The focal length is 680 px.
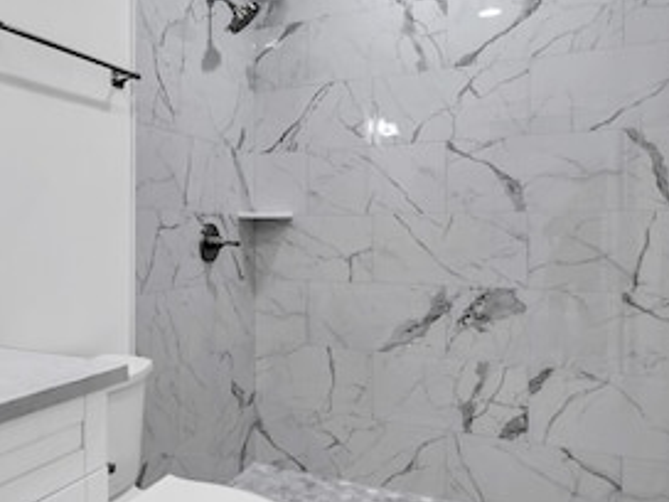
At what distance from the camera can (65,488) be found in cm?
106

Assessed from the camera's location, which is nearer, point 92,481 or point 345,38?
point 92,481

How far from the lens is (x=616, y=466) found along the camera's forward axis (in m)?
2.78

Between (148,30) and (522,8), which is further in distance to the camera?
(522,8)

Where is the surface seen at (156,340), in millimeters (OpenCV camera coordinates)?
(-628, 312, 2311)

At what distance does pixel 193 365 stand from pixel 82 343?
68 cm

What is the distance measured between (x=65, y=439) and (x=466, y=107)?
7.19ft

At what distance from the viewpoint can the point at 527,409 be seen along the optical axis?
2856mm

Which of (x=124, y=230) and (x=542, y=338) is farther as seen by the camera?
(x=542, y=338)

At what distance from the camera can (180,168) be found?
249cm

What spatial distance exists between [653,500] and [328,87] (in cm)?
193

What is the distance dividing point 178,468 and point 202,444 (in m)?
0.21

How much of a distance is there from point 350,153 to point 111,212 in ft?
4.03

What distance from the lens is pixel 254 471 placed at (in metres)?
3.06

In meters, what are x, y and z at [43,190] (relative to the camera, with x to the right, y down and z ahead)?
(-0.81, -0.17, 1.76)

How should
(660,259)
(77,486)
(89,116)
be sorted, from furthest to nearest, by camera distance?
(660,259) > (89,116) > (77,486)

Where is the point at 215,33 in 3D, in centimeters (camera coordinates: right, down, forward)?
(-50, -91, 274)

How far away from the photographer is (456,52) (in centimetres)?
284

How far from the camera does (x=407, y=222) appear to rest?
2931 mm

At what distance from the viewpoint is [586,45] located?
2732 mm

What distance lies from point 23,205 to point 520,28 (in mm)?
2005

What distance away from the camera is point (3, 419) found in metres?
0.91

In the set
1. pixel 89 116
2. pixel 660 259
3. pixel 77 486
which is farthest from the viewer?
pixel 660 259
